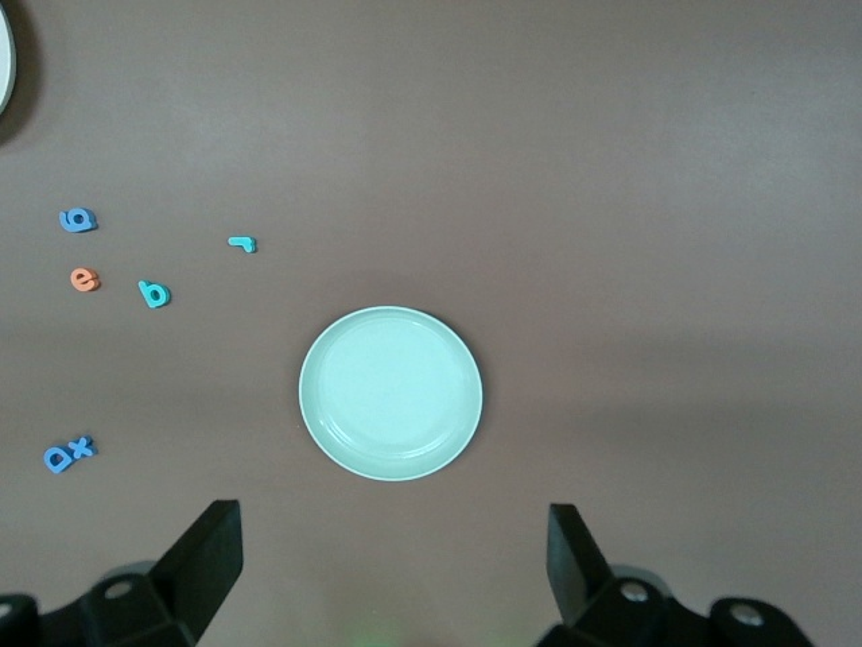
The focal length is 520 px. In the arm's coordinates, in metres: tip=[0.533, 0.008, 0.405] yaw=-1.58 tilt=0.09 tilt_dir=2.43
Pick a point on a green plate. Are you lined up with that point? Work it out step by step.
Green plate: at (391, 383)
Where the gripper would land: (442, 310)
Gap right in the picture ≈ -0.058 m
Gap up in the picture ≈ -0.081 m
Picture right, in the arm's axes = (cos(yaw), sin(yaw)) = (cos(-1.58), sin(-1.58)) = (-0.009, -1.000)
Picture up, in the arm's axes = (-sin(yaw), cos(yaw)) = (1.000, -0.009)
Move = gap right × picture right + gap up × picture up = -0.058 × (-0.009, -1.000) + (-0.081) × (1.000, -0.009) = (-0.080, 0.059) m
Target = tip + move = (0.533, 0.008) + (-0.080, 0.059) = (0.453, 0.067) m
Distance to move = √((-0.080)² + 0.059²) = 0.099 m
Lined up (within 0.02 m)? 0.099 ≥ 0.02, so no
